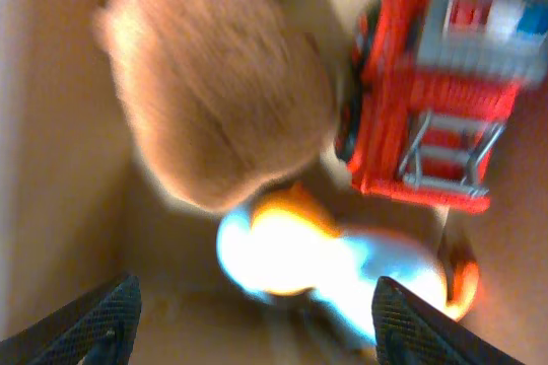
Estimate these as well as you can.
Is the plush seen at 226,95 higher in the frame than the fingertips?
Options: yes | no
yes
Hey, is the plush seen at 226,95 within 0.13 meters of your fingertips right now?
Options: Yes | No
Yes
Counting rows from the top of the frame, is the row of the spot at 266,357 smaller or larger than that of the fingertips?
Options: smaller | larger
larger
